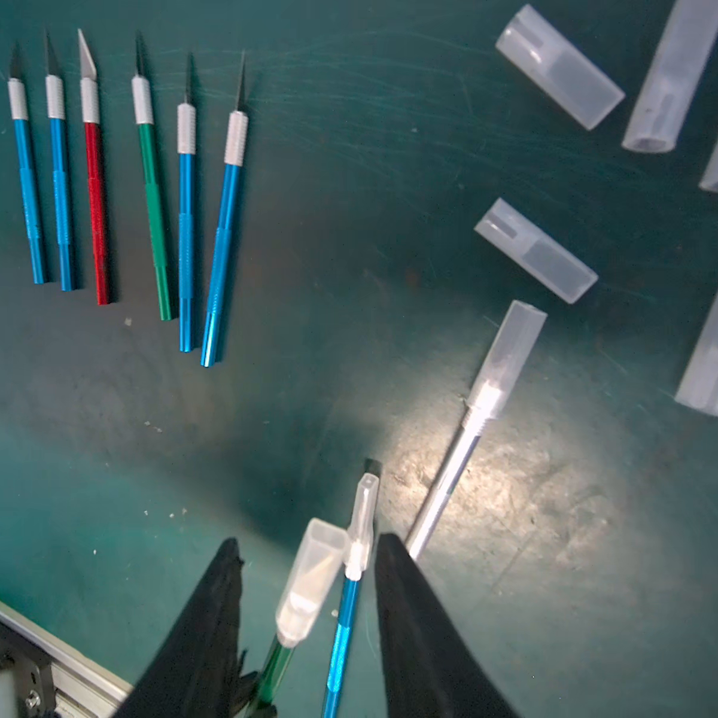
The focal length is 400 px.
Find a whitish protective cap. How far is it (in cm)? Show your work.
Pixel: (370, 482)
Edge pixels: (355, 580), (367, 473)
Size in pixels = sqrt((367 - 355)**2 + (580 - 473)**2) = 108 px
Actual size ~ 5.2 cm
Distance from the camera = focal length * actual size / size in pixels = 400 * 5.2 / 108 = 19.3 cm
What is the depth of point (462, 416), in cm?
16.4
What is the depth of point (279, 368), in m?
0.198
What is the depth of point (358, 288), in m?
0.174
